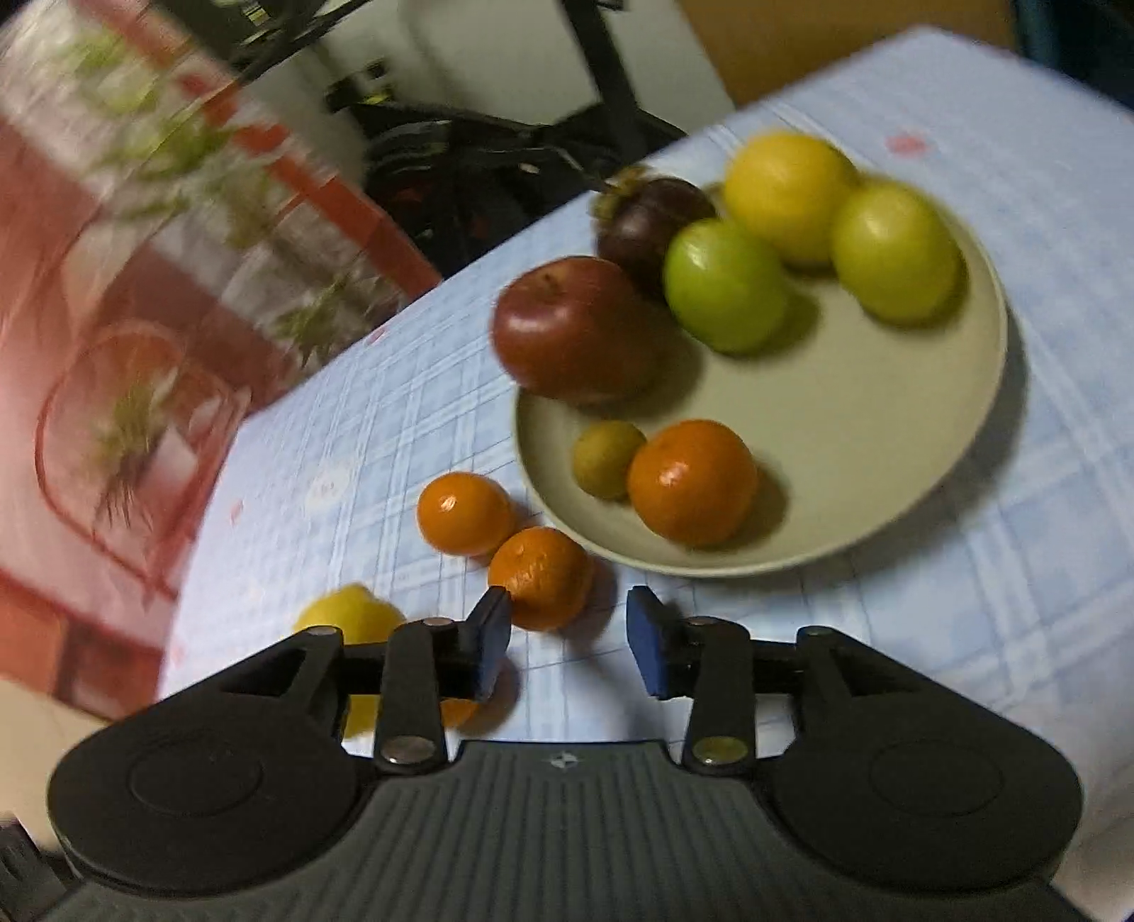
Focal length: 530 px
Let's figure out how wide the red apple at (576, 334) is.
Somewhere near 6.4 cm.
